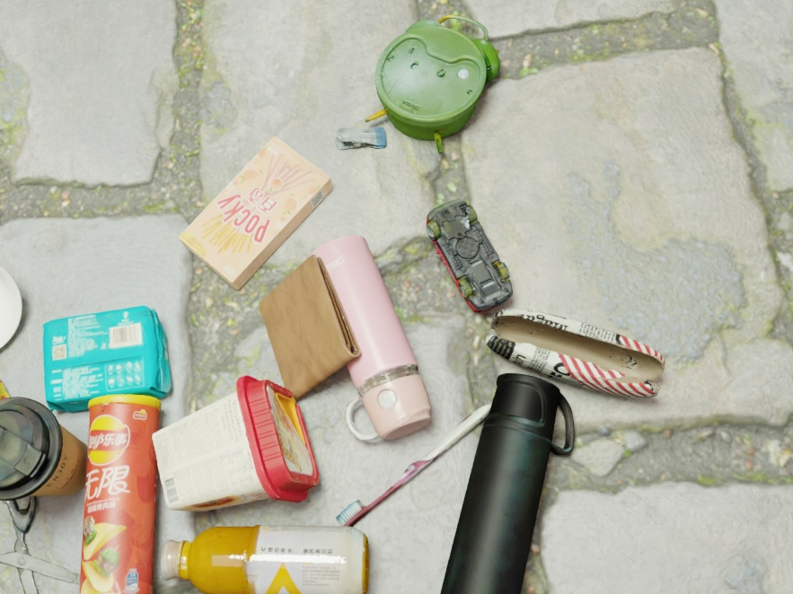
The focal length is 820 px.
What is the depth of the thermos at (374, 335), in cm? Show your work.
Edge pixels: (352, 236), (392, 440)
True span parallel to the image plane ≈ 20.6 cm
Span in the image = √((392 − 352)² + (440 − 236)²) = 208 px
Distance = focal length × true span / span in the image = 820 × 20.6 / 208 = 81.2 cm
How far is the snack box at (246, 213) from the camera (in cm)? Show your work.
Edge pixels: (305, 159), (207, 265)
True span parallel to the image plane ≈ 15.6 cm
Span in the image = √((305 − 207)² + (265 − 159)²) = 144 px
Distance = focal length × true span / span in the image = 820 × 15.6 / 144 = 88.8 cm
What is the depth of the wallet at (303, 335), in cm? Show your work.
Edge pixels: (287, 276), (329, 378)
True span parallel to the image plane ≈ 10.9 cm
Span in the image = √((329 − 287)² + (378 − 276)²) = 110 px
Distance = focal length × true span / span in the image = 820 × 10.9 / 110 = 81.3 cm
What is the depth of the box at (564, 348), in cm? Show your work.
Edge pixels: (491, 329), (663, 373)
True span parallel to the image plane ≈ 16.8 cm
Span in the image = √((663 − 491)² + (373 − 329)²) = 178 px
Distance = focal length × true span / span in the image = 820 × 16.8 / 178 = 77.4 cm
